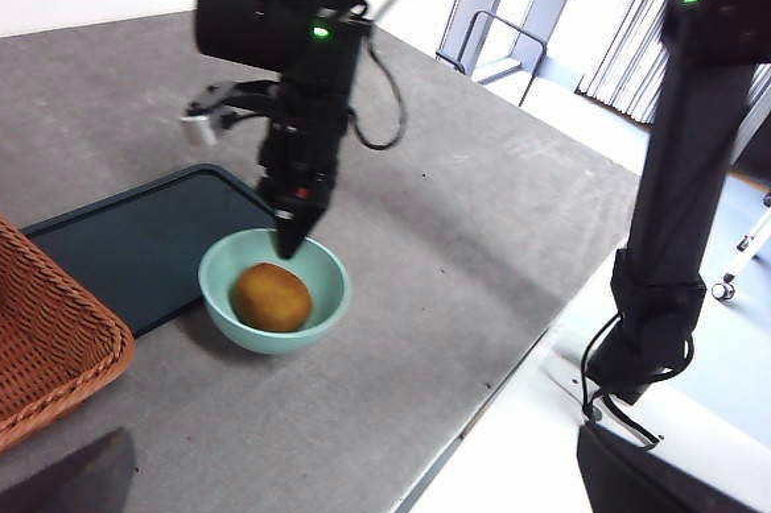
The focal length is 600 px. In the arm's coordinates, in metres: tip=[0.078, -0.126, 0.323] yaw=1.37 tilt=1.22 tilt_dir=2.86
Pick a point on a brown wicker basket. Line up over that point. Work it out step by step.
Brown wicker basket: pixel (19, 355)
Going straight down, the gripper lands: below the image
Gap right in the image ≈ -0.204 m
Gap up in the image ≈ 0.245 m
Image right, in the arm's axes = (cos(yaw), sin(yaw)) = (cos(1.37), sin(1.37)) = (0.199, 0.980)
Image up, in the arm's axes = (-sin(yaw), cos(yaw)) = (-0.980, 0.199)
Move = gap right * image right + gap up * image up = -0.204 * (0.199, 0.980) + 0.245 * (-0.980, 0.199) = (-0.281, -0.151) m
Goal = tip + move = (0.078, -0.126) + (-0.281, -0.151) = (-0.203, -0.277) m
Length of the move = sqrt((-0.281)^2 + (-0.151)^2) = 0.319 m
Lined up to begin with (within 0.02 m)? 0.319 >= 0.02, so no
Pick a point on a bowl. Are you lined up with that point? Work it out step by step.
Bowl: pixel (244, 249)
Going straight down, the gripper lands: below the image
Gap right in the image ≈ -0.054 m
Gap up in the image ≈ 0.370 m
Image right, in the arm's axes = (cos(yaw), sin(yaw)) = (cos(1.37), sin(1.37)) = (0.199, 0.980)
Image up, in the arm's axes = (-sin(yaw), cos(yaw)) = (-0.980, 0.199)
Move = gap right * image right + gap up * image up = -0.054 * (0.199, 0.980) + 0.370 * (-0.980, 0.199) = (-0.373, 0.021) m
Goal = tip + move = (0.078, -0.126) + (-0.373, 0.021) = (-0.295, -0.105) m
Length of the move = sqrt((-0.373)^2 + 0.021^2) = 0.374 m
Lined up (within 0.02 m)? 0.374 >= 0.02, so no
